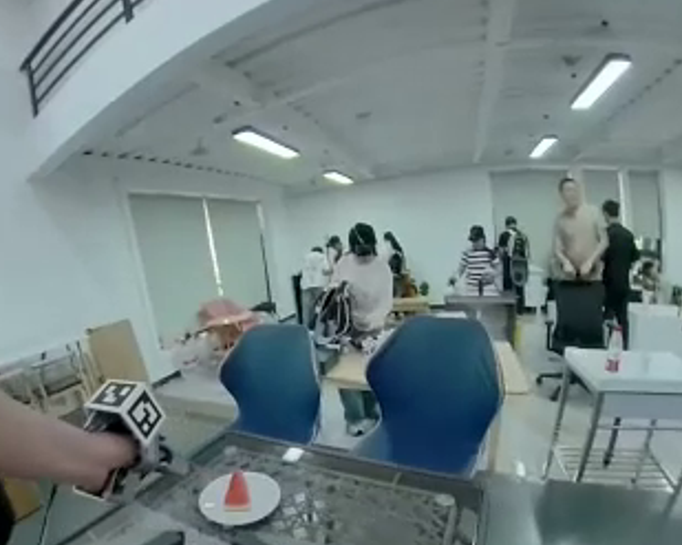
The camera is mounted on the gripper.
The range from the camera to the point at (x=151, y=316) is 3.64 metres.
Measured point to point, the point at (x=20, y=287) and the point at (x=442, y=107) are 4.69 metres apart.
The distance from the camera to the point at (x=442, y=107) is 3.89 metres.
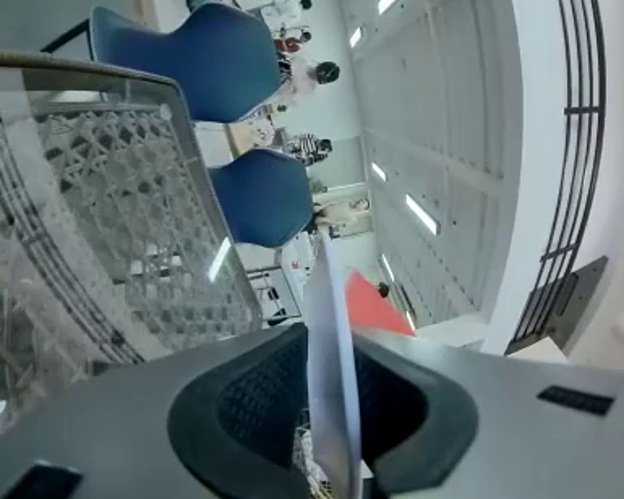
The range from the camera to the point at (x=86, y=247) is 0.20 metres.
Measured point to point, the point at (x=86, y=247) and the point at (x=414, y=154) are 4.09 metres apart.
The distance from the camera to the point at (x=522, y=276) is 1.96 metres.
